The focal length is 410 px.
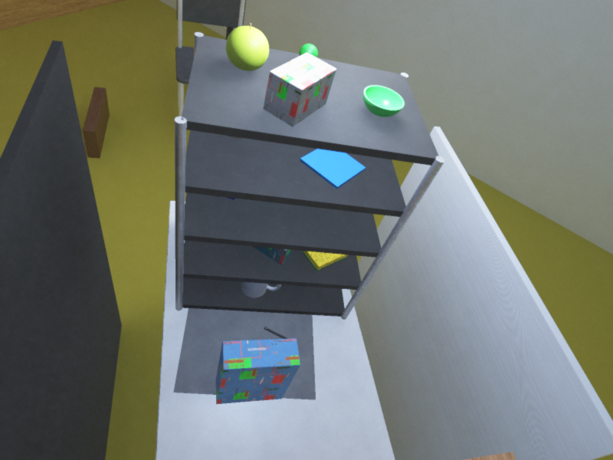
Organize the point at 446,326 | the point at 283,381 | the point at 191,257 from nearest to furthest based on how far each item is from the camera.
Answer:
1. the point at 283,381
2. the point at 191,257
3. the point at 446,326

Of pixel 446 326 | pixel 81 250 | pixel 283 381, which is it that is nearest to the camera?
pixel 283 381

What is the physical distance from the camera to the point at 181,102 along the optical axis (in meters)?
2.64

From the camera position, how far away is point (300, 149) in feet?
3.05

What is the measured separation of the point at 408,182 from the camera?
144.4cm

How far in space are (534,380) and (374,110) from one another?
0.69 meters

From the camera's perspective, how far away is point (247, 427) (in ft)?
3.15

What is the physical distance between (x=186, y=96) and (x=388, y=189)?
0.46 metres

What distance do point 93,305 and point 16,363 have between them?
63.1 cm

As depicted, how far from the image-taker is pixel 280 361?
860 millimetres

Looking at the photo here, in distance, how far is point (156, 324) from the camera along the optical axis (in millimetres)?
1970

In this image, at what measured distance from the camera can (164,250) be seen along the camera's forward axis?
88.48 inches

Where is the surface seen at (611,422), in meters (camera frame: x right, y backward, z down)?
(0.561, -0.760, 0.355)

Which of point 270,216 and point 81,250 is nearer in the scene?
point 270,216

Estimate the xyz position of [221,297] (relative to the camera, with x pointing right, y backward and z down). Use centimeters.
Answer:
(-23.5, -114.5, 18.6)

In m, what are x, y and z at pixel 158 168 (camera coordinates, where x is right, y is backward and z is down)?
(-0.944, -2.631, -0.393)

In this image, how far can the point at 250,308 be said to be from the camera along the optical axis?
1143mm

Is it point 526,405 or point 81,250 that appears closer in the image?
point 526,405

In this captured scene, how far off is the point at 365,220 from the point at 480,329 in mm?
417

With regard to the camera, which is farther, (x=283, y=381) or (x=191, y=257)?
(x=191, y=257)

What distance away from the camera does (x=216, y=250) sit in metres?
1.06

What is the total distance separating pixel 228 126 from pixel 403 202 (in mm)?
414

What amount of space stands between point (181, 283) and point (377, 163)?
0.55 m
